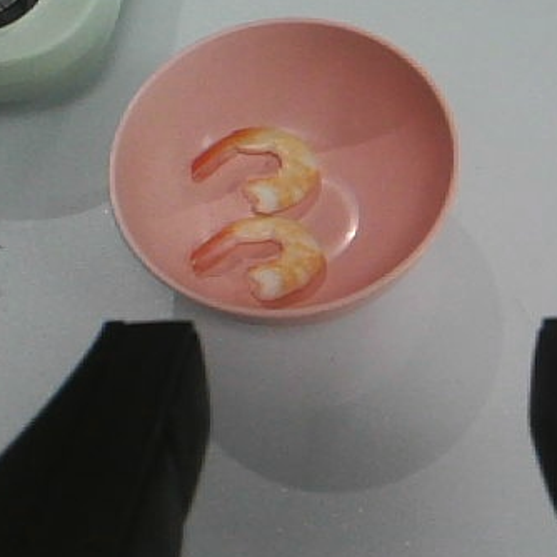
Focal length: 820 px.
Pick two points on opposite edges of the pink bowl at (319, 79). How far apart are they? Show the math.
Actual size ≈ 13.2 cm
Edge pixels: (110, 170), (456, 170)
Size in the image = 456 − 110 = 346 px
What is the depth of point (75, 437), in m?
0.088
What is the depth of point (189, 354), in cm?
10.5
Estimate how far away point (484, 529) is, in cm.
30.1
